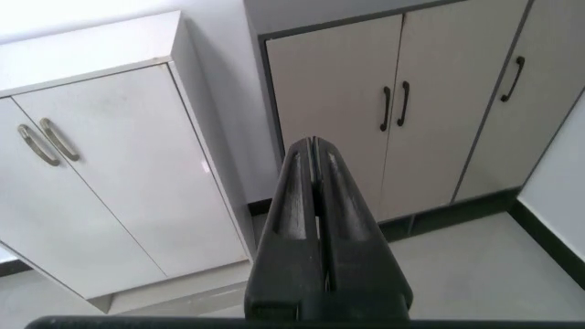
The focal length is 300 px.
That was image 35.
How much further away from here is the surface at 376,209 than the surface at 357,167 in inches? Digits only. 7.4
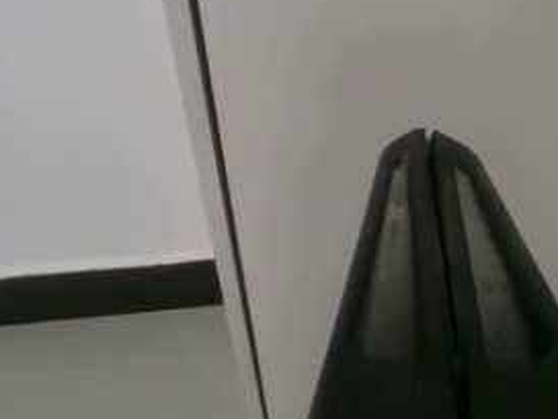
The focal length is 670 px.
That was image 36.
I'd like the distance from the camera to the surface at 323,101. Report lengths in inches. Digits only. 10.4
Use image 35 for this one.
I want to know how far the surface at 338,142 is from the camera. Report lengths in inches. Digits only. 28.8
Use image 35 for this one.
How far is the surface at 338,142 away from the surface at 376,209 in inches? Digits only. 15.2
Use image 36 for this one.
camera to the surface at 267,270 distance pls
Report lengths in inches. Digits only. 13.0
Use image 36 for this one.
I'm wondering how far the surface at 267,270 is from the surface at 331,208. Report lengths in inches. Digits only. 1.9
